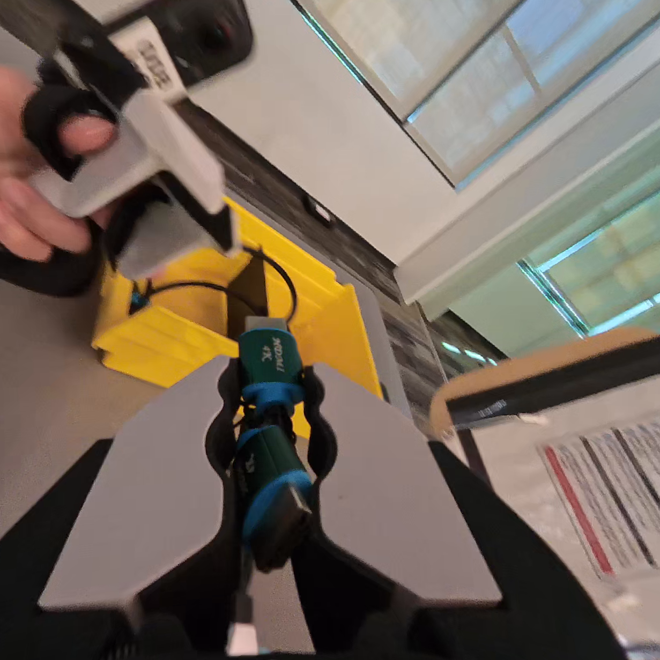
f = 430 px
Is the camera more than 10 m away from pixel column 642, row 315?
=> No.
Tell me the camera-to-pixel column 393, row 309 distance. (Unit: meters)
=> It's about 3.42 m away.
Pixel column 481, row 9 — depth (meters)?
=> About 2.79 m from the camera.
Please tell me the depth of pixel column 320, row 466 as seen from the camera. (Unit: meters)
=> The depth is 0.10 m.
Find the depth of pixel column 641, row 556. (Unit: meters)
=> Somewhere near 0.37 m.
